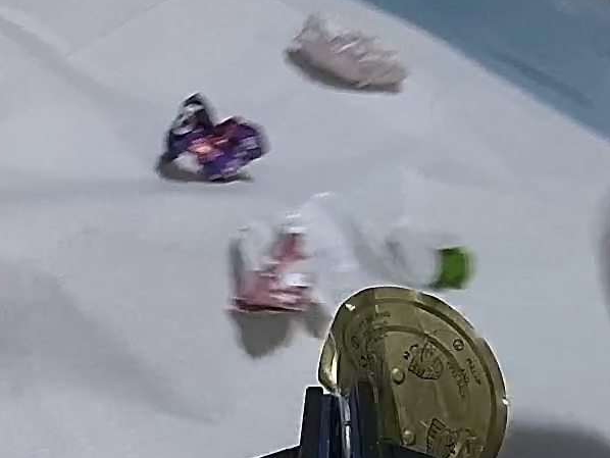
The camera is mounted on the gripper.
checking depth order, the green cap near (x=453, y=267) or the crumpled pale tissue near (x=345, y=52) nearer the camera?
green cap

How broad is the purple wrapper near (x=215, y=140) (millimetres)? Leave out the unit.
43

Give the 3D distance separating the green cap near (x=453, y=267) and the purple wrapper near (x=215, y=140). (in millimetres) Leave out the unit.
142

